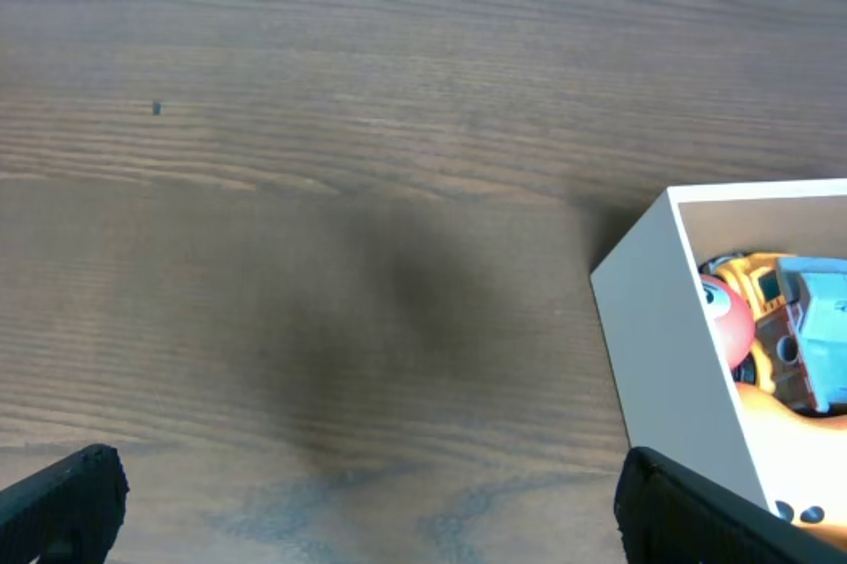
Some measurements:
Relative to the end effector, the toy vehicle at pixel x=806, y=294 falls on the right.
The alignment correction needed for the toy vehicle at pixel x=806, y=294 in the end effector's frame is 22.1 centimeters right and 4.3 centimeters down.
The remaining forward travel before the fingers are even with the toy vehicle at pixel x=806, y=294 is 15.9 centimeters.
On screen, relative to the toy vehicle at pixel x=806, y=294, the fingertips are lower.
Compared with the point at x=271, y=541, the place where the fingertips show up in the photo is higher.
